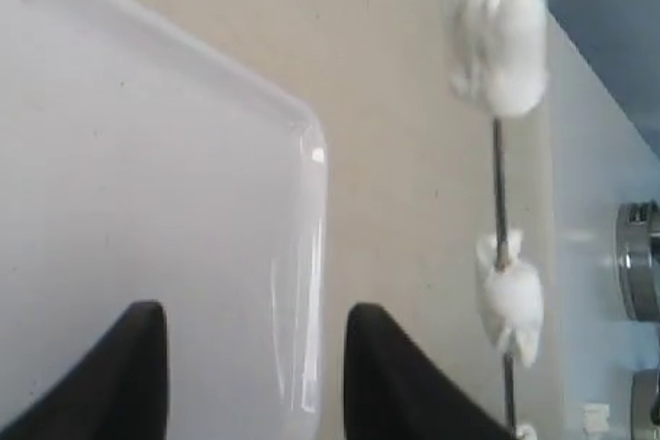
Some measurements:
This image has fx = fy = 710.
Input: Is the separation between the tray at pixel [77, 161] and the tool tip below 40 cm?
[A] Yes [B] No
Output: [A] Yes
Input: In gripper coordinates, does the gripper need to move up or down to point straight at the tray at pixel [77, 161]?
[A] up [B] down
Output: [B] down
